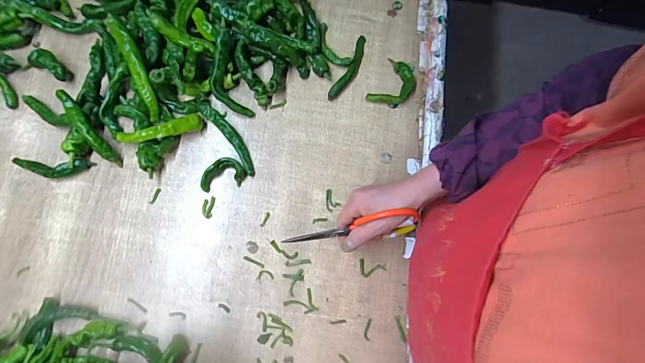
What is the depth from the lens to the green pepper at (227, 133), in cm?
57.0
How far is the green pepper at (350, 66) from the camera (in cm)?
59.6
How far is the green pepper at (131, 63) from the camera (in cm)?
54.2
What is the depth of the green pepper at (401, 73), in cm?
59.4
